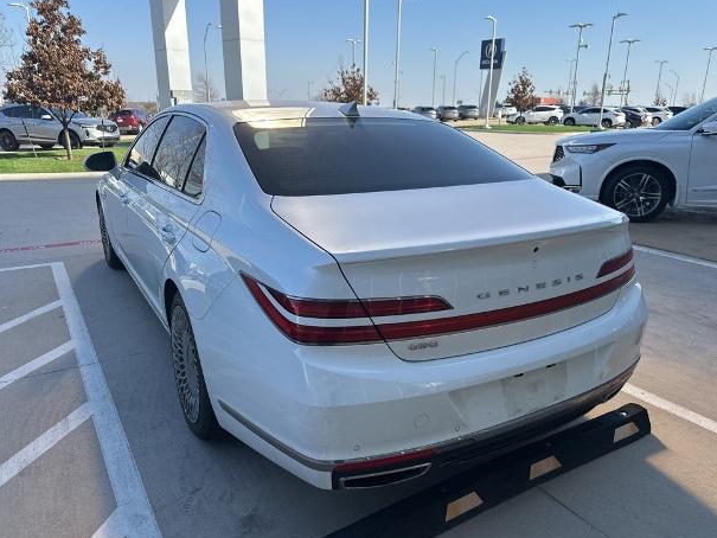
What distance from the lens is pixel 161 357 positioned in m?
3.83

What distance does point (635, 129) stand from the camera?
8.07 metres

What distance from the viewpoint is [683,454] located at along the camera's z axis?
9.15 feet

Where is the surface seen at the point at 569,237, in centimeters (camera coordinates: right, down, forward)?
(80, -12, 217)

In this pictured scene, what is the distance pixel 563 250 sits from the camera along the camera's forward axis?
2.16m

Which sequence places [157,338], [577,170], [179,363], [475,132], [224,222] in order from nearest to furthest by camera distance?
[224,222], [179,363], [157,338], [577,170], [475,132]

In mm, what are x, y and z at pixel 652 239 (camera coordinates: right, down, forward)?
(3589, -355, 6999)

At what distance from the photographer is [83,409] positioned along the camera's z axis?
3.19 metres

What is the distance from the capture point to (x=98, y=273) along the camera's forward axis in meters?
5.75

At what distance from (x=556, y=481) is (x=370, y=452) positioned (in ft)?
3.91

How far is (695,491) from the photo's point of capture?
2.54 metres

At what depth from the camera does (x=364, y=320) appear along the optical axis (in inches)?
72.3

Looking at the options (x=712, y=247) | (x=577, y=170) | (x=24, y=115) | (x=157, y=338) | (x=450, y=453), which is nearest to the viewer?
(x=450, y=453)

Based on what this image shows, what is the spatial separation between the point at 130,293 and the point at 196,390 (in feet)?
8.77

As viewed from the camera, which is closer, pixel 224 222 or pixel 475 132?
pixel 224 222

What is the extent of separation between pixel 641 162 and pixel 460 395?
7.00m

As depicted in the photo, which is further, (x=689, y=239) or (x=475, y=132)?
(x=475, y=132)

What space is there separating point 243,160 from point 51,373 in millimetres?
2087

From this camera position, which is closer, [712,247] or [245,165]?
[245,165]

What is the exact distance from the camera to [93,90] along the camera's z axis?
17.1 metres

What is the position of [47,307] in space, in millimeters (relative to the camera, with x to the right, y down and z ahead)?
(-2616, 324, 4803)

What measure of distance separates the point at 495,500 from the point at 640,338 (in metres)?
0.96

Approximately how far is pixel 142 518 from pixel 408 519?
3.65 ft
